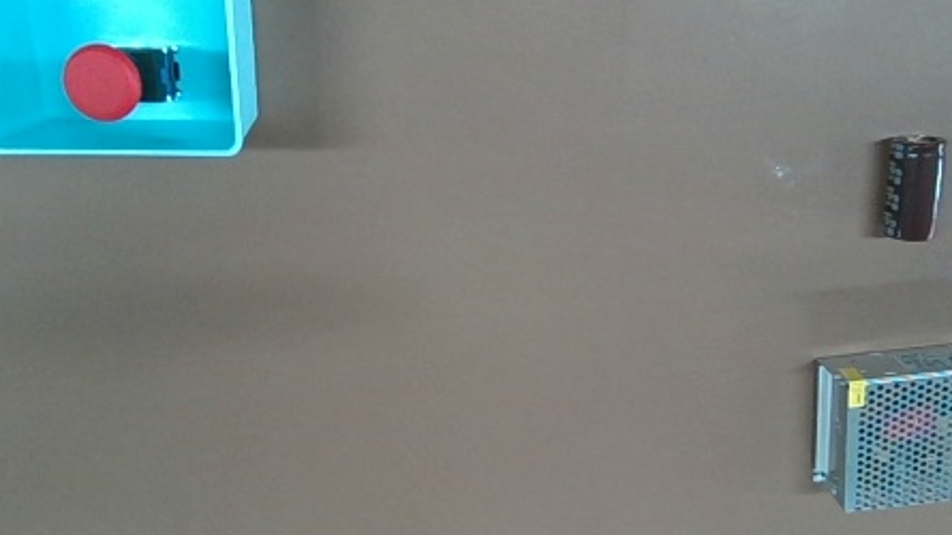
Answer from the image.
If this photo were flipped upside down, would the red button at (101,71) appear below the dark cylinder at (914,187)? yes
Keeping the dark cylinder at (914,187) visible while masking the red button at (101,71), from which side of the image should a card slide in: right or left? left
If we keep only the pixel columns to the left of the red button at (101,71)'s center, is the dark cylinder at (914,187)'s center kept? no
